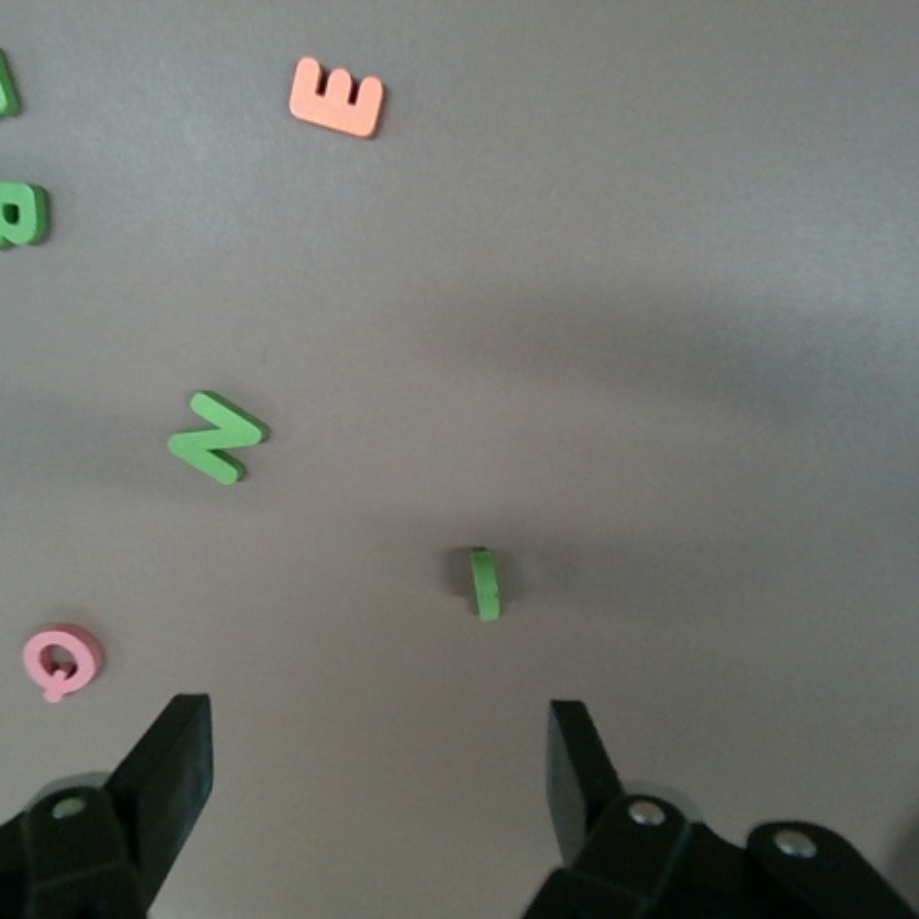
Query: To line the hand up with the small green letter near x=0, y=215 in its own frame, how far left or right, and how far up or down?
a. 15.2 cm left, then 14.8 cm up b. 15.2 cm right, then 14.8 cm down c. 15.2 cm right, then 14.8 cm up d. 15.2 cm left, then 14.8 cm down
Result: a.
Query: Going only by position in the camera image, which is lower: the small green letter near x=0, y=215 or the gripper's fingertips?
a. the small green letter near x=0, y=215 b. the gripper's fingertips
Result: b.
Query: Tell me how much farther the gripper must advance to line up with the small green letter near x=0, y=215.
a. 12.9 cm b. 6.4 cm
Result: a.
